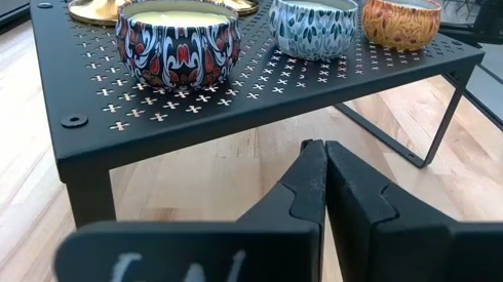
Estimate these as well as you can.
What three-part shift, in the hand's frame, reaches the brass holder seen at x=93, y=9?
left by 156 mm, up by 36 mm, forward by 147 mm
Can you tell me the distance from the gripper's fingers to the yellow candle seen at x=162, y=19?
106 mm
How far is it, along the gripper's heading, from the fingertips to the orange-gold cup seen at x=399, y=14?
157 mm
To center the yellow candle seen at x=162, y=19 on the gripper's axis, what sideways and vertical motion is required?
left by 74 mm, up by 38 mm
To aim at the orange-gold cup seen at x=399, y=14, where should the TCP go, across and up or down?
right by 66 mm, up by 32 mm
